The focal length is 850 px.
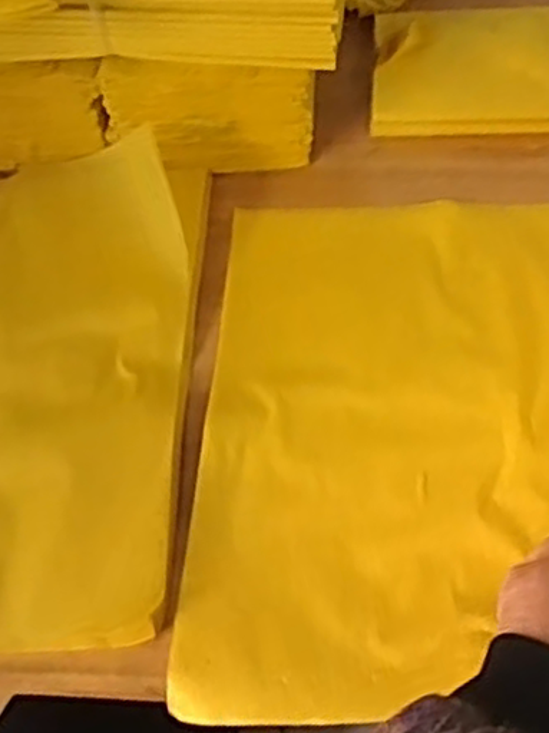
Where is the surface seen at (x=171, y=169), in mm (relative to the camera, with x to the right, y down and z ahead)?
(-75, -143, 619)

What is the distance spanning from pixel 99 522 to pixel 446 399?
20.2 centimetres

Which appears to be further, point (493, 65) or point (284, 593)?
point (493, 65)

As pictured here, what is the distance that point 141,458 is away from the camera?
498mm

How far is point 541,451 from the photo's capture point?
47.3cm

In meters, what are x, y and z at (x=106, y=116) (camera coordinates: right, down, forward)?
(-0.117, -0.175, 0.595)

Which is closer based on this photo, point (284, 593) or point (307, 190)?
point (284, 593)

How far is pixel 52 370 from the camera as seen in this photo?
0.536m

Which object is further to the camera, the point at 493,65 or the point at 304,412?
the point at 493,65

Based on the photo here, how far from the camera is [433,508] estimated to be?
1.542 ft

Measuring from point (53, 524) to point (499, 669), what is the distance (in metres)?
0.248

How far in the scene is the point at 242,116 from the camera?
0.586 m

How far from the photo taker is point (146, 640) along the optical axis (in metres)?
0.456

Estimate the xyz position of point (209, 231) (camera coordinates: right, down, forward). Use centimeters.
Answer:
(-4.4, -9.3, 58.7)

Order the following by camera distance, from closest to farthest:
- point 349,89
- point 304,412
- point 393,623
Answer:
point 393,623 → point 304,412 → point 349,89

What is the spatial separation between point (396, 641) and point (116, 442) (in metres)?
0.188

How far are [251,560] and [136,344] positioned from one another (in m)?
0.151

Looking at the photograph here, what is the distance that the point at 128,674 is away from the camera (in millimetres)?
457

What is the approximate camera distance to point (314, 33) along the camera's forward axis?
532 mm

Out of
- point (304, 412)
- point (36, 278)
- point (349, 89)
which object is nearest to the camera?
point (304, 412)

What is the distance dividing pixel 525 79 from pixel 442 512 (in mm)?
336

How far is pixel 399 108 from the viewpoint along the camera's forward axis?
0.604 metres

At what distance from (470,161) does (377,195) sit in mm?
76
